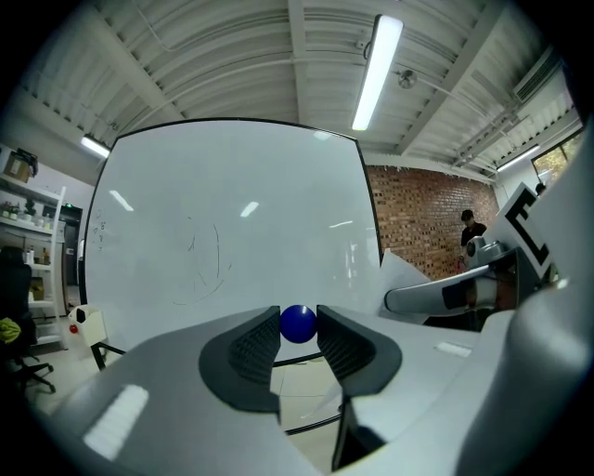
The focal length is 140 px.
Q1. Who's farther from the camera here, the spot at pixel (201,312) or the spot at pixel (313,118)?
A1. The spot at pixel (313,118)

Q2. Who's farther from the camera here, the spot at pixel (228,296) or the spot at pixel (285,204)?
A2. The spot at pixel (285,204)

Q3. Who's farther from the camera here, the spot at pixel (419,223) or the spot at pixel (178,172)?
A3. The spot at pixel (419,223)

